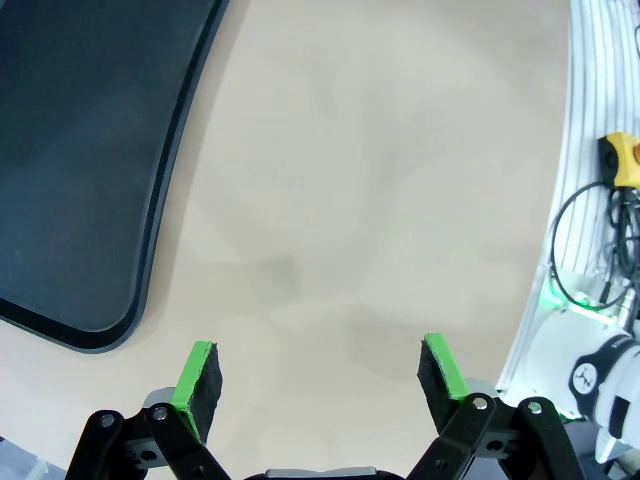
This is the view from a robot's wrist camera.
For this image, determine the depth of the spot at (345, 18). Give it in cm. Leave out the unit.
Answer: 24.1
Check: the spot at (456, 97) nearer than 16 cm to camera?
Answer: no
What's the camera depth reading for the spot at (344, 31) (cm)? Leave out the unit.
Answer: 24.3
